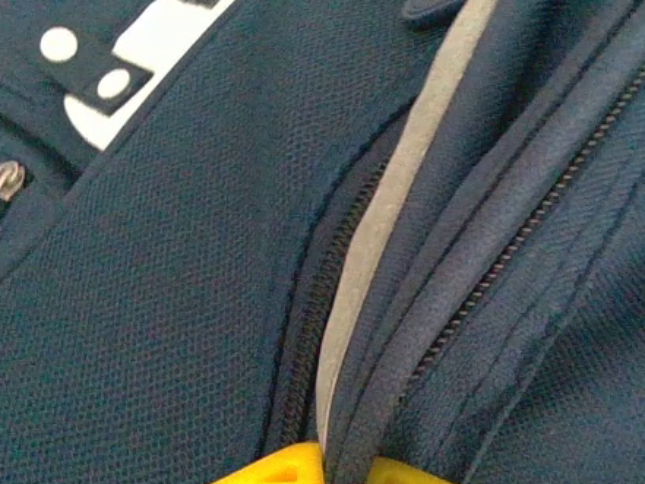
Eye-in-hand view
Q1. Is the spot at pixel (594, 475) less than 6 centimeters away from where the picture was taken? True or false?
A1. False.

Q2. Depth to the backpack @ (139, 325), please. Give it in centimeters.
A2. 13.6 centimeters or so.

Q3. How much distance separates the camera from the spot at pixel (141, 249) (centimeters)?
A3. 14.7 centimeters or so.

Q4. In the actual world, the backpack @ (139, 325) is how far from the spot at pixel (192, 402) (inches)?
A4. About 0.9 inches.

